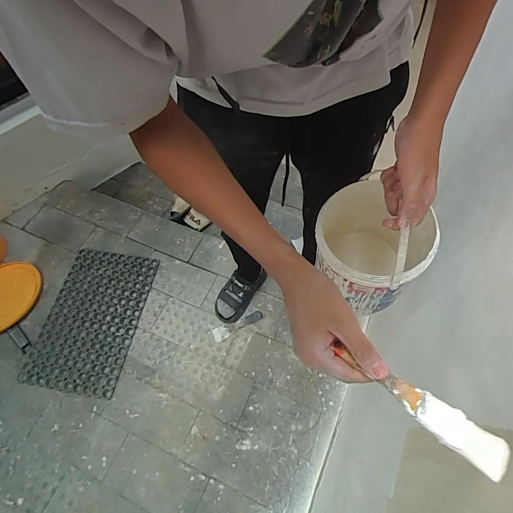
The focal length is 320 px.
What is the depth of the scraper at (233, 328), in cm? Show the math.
Endpoints: (213, 336), (263, 315)
Real size: about 20.4 cm
Apparent size = sqrt((263 - 213)^2 + (336 - 315)^2) = 54 px
Distance from the camera = focal length * real size / apparent size = 320 * 20.4 / 54 = 120.9 cm
